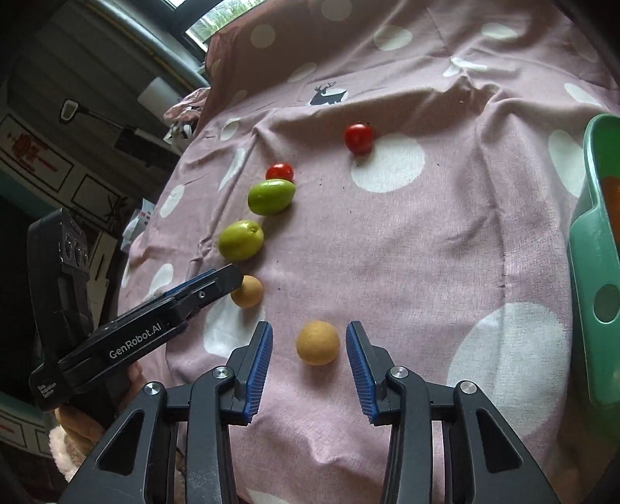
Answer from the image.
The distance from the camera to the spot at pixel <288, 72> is 15.1 inches.
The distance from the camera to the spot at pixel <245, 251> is 7.7 inches.
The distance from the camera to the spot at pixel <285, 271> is 7.5 inches.
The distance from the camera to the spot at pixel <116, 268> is 60.3 inches.
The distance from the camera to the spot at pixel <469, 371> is 3.6 inches.
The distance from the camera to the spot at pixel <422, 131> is 6.7 inches.
